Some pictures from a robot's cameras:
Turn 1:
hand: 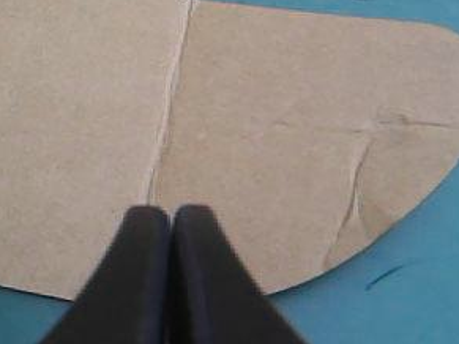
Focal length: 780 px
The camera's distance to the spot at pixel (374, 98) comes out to 23.9 centimeters.
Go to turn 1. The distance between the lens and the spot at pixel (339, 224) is 22.9 centimeters.
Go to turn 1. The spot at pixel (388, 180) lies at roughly 23.3 centimeters from the camera.
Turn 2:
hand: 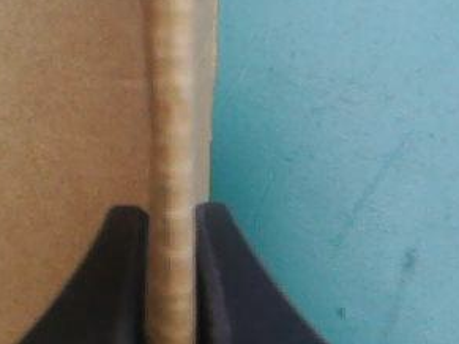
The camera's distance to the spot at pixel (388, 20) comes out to 38.9 centimeters.
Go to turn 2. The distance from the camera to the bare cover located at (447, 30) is 38.6 centimeters.
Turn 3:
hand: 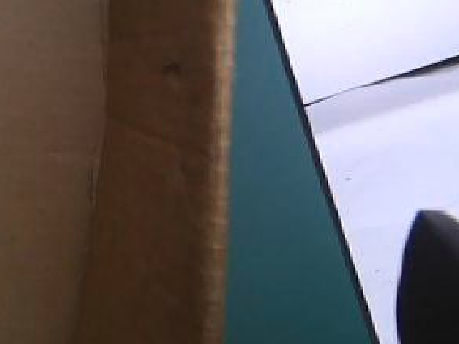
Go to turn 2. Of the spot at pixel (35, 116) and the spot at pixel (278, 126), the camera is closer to the spot at pixel (35, 116).
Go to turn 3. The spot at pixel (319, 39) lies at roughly 33.0 centimeters from the camera.
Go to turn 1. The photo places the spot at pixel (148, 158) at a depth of 22.8 centimeters.
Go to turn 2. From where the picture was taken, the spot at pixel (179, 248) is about 9.6 centimeters away.
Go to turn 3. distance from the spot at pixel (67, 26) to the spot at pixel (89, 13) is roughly 0.8 centimeters
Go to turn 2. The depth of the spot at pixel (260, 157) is 38.5 centimeters.
